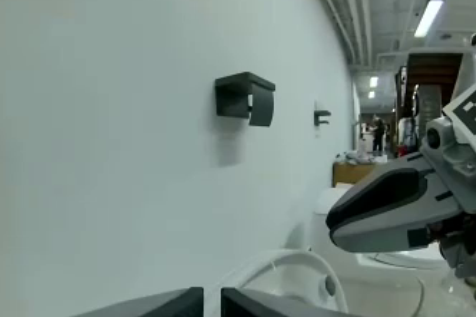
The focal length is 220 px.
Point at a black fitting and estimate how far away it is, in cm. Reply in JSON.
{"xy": [247, 99], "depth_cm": 53.0}
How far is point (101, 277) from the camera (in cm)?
35.4
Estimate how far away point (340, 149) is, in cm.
254.8
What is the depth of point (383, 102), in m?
4.924
